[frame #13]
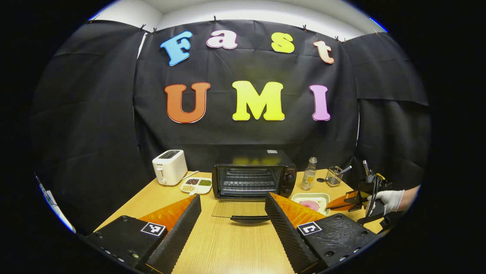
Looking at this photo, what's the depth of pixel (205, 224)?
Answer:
35.2 cm
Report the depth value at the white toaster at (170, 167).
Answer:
54.8 cm
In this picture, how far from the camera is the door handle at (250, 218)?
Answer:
35.0 cm
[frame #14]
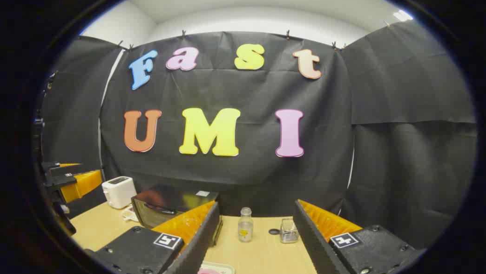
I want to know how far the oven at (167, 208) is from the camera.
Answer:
42.9 cm
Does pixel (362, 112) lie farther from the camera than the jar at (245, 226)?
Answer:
yes
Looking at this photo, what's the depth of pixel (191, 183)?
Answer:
79.6 cm
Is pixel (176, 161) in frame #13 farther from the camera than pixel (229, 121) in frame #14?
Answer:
no
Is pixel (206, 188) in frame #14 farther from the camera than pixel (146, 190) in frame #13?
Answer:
yes
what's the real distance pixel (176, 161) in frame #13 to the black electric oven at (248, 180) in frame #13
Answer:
36.7 cm
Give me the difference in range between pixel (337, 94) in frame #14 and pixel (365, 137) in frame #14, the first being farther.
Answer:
17.1 cm
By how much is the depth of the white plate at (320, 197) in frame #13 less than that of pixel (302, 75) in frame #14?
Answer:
42.2 cm
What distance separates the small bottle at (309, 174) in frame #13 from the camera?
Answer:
53.2 cm
